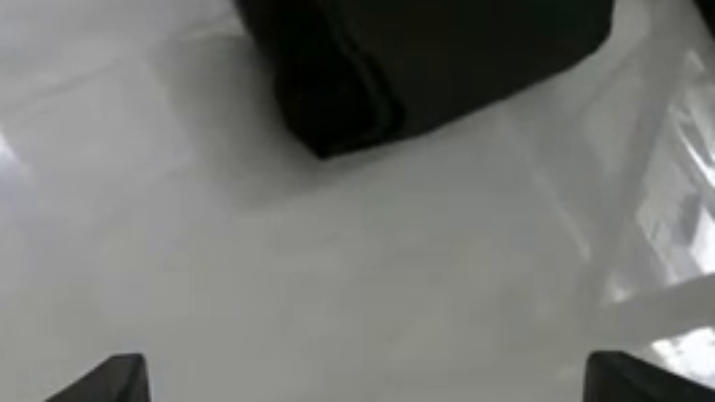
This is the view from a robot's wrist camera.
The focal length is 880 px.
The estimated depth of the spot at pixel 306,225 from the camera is twenty-six centimetres.
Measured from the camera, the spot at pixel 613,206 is forty-four centimetres away.
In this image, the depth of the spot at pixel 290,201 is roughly twenty-six centimetres.
